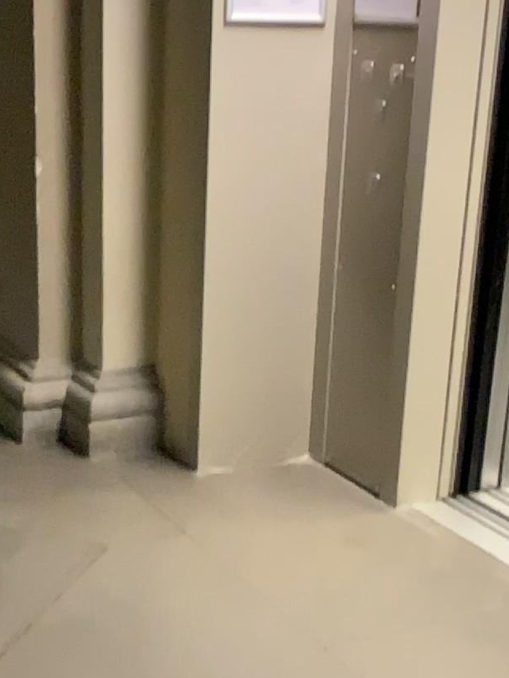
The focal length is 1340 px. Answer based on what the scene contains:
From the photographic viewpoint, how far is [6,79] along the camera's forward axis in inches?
177

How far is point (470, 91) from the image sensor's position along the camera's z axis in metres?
3.66

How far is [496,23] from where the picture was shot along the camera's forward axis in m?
3.65

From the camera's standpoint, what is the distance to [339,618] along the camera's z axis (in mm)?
3199

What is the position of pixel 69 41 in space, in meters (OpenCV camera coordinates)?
(-0.56, -0.89, 4.14)

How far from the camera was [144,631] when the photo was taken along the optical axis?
3097 millimetres

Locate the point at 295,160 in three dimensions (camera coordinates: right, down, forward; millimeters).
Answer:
(120, -523, 4014)

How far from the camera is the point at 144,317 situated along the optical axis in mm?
4200

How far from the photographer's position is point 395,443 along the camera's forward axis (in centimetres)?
393

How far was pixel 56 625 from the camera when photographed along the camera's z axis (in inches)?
122

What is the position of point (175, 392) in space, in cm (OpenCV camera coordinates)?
(-24, 17, 416)

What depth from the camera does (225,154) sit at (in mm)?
3995
